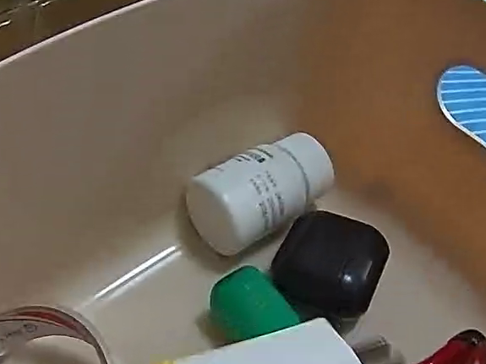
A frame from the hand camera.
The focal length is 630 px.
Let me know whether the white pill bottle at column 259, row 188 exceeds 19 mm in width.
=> yes
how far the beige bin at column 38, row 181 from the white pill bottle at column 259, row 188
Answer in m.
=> ~0.095 m
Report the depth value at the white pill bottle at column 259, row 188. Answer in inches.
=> ~10.5 in
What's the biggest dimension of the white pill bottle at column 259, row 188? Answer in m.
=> ~0.069 m
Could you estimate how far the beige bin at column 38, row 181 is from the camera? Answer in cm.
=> ~21.3 cm
